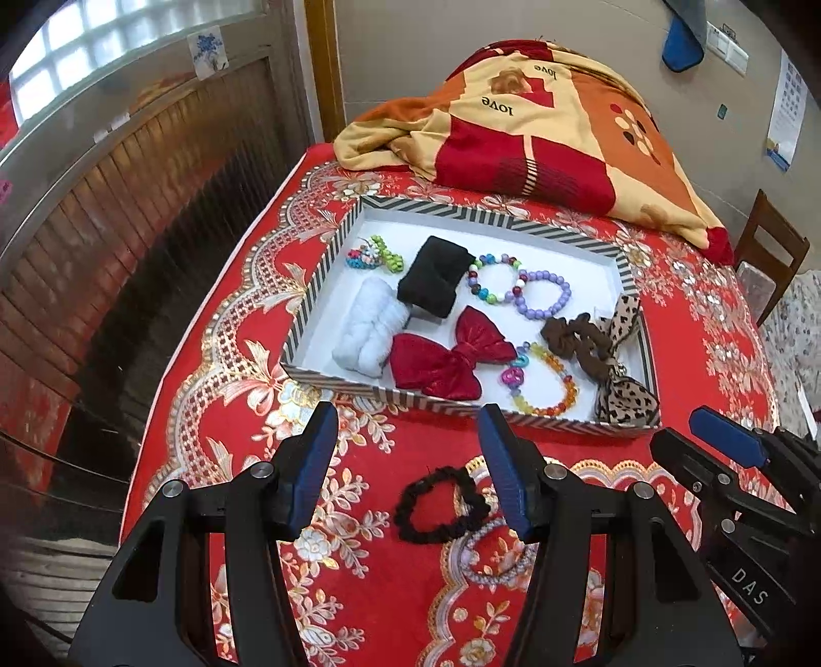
Prompt: If the photo were a map with north at the top, would the white fluffy scrunchie at 372,325 be north of the black scrunchie at 443,533?
Response: Yes.

Prompt: If this photo were placed immediately to the right of another photo, would the chevron-striped box at 597,269 be closer to the join than to this photo's outer edge?
Response: No.

